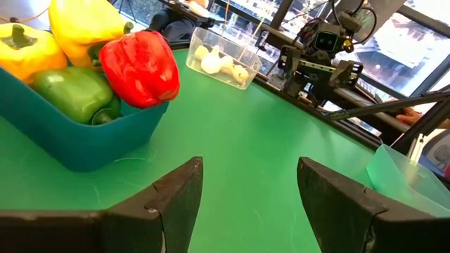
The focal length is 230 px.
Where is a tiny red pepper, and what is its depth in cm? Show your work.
Position in the image: (136, 58)
Opposite edges: (127, 34), (155, 105)
Size in the image = √((155 − 127)² + (105 − 34)²) = 76 px
Physical size ≈ 7.6 cm
Depth = focal length × physical size / size in the image = 230 × 7.6 / 76 = 23.0 cm
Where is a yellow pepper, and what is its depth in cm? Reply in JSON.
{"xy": [31, 53], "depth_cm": 22.5}
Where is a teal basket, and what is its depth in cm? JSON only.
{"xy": [85, 146], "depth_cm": 21.3}
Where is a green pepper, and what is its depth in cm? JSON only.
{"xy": [72, 87], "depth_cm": 22.6}
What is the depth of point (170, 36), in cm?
256.2
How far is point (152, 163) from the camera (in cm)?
27.8
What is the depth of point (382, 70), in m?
3.077
